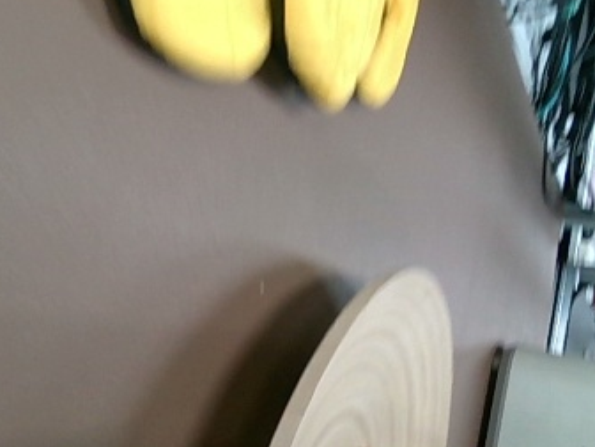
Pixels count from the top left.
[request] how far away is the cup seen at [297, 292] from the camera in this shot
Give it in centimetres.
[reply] I can't find the cup in this picture.
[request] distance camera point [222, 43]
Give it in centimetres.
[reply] I'd estimate 22.0 centimeters.
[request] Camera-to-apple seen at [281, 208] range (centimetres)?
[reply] I can't tell, because I don't see any apple.
